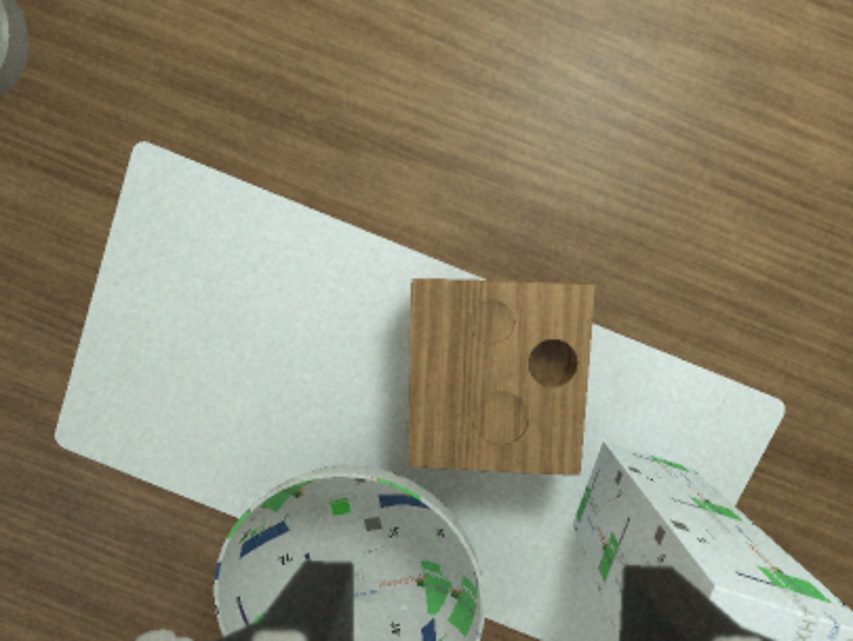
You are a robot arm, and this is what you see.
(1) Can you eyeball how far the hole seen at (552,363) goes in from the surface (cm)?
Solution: 2.4 cm.
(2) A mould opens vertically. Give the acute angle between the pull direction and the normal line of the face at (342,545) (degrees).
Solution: 0 deg.
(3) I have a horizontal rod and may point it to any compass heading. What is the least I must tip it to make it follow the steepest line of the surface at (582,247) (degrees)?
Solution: 0 deg.
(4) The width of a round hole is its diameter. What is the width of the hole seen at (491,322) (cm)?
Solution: 2.9 cm.
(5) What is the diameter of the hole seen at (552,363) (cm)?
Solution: 3.2 cm.
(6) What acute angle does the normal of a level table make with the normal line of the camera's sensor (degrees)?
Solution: 7 deg.
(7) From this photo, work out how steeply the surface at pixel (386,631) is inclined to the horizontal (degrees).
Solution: 47 deg.
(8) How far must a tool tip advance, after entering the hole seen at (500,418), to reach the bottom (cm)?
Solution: 0.4 cm.
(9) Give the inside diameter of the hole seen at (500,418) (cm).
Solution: 3.7 cm.
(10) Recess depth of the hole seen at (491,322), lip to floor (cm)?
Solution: 0.5 cm.
